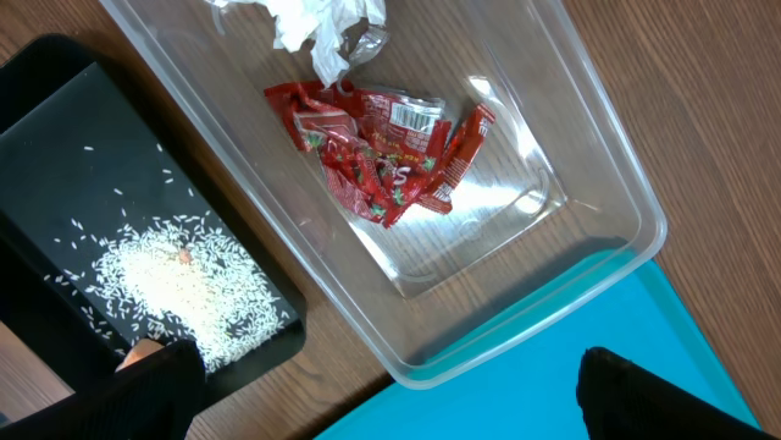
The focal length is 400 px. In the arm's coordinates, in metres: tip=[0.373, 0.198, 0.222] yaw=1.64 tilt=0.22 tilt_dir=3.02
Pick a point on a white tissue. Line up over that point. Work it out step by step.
White tissue: at (325, 25)
Spot straight below the gripper: (378, 201)
Error right in the image ≈ -0.032 m
Error up in the image ≈ 0.112 m
Image right, in the arm's axes = (cos(yaw), sin(yaw)) = (cos(1.64), sin(1.64)) = (-0.069, 0.998)
Image up, in the arm's axes = (-sin(yaw), cos(yaw)) = (-0.998, -0.069)
Move = error right × image right + error up × image up = -0.032 × (-0.069, 0.998) + 0.112 × (-0.998, -0.069) = (-0.110, -0.040) m
New position = tip + move = (0.373, 0.198) + (-0.110, -0.040) = (0.263, 0.158) m
Length of the move = √((-0.110)² + (-0.040)²) = 0.117 m
Lined up before moving (within 0.02 m)? 0.117 ≥ 0.02, so no
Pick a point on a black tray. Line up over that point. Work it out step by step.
Black tray: at (73, 135)
Spot straight below the gripper: (378, 201)
Error right in the image ≈ -0.230 m
Error up in the image ≈ 0.045 m
Image right, in the arm's axes = (cos(yaw), sin(yaw)) = (cos(1.64), sin(1.64)) = (-0.069, 0.998)
Image up, in the arm's axes = (-sin(yaw), cos(yaw)) = (-0.998, -0.069)
Move = error right × image right + error up × image up = -0.230 × (-0.069, 0.998) + 0.045 × (-0.998, -0.069) = (-0.029, -0.233) m
New position = tip + move = (0.373, 0.198) + (-0.029, -0.233) = (0.344, -0.035) m
Length of the move = √((-0.029)² + (-0.233)²) = 0.235 m
Lined up before moving (within 0.02 m)? 0.235 ≥ 0.02, so no
